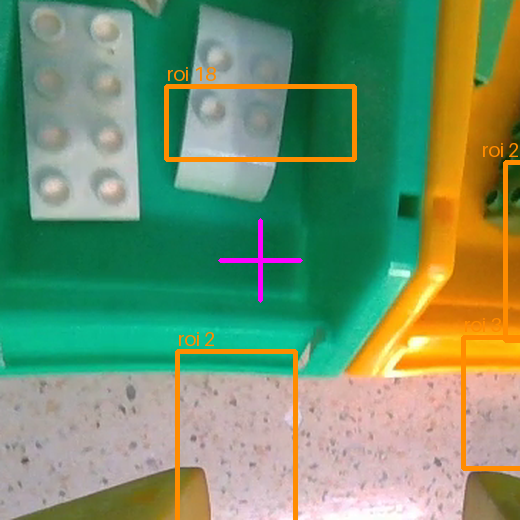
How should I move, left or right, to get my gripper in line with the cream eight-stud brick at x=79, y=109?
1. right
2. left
2
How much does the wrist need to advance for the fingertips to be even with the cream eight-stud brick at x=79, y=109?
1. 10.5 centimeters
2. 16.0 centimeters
1
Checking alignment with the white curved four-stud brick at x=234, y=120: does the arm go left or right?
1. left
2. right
1
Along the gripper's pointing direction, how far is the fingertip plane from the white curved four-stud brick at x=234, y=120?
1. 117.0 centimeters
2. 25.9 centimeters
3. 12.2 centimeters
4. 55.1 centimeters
3
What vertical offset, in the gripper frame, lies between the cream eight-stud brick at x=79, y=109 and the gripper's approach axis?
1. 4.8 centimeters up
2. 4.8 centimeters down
1
